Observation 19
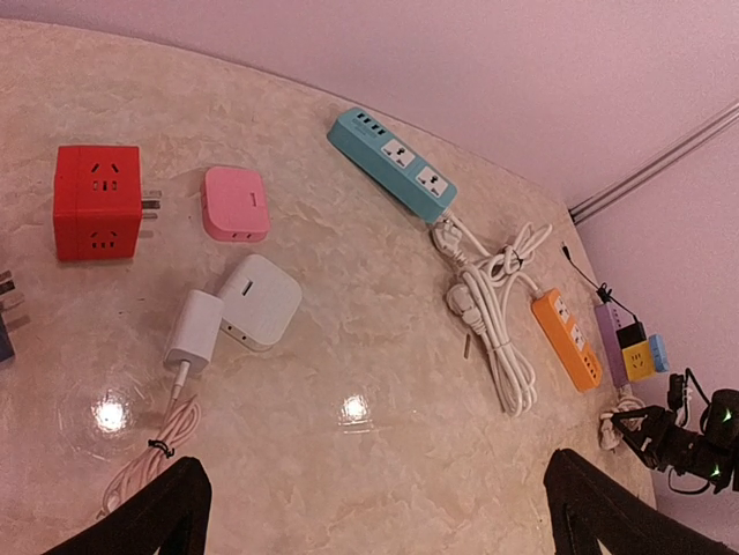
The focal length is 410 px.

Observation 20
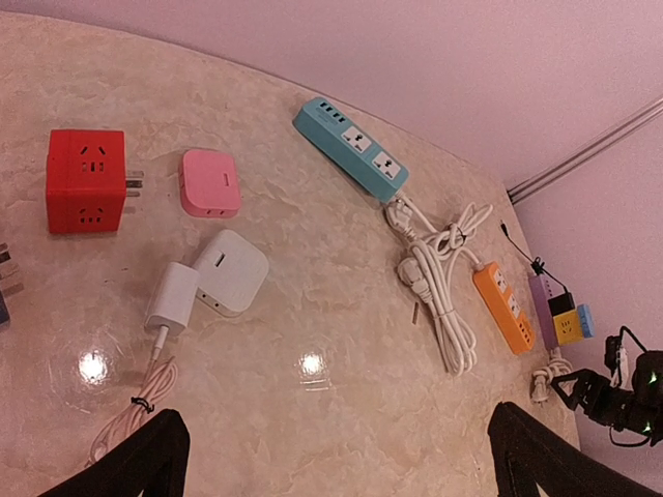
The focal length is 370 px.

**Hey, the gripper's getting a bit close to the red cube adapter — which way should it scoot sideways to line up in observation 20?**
left

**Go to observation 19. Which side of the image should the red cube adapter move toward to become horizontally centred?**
right

